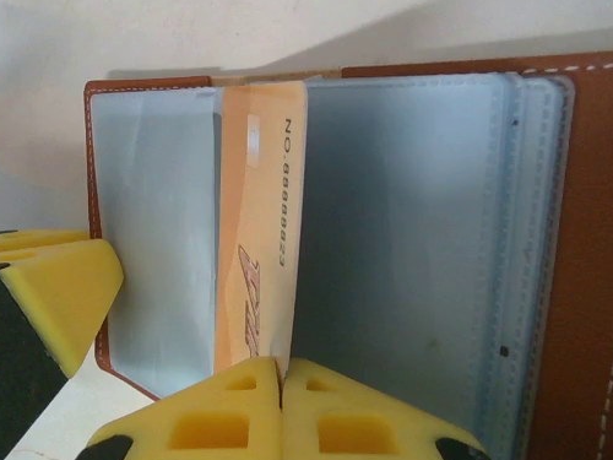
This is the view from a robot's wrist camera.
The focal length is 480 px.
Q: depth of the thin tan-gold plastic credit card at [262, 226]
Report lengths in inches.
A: 3.7in
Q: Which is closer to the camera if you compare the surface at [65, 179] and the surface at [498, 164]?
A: The surface at [498, 164]
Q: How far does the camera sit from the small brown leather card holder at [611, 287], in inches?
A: 3.0in
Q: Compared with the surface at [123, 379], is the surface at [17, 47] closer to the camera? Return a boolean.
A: False
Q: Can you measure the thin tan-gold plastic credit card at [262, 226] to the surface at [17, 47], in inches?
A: 7.3in
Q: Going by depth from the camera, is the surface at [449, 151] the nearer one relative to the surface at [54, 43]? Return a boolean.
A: True
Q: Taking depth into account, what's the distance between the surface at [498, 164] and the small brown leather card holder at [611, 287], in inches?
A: 1.0in
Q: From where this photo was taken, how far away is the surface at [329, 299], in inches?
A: 4.2in
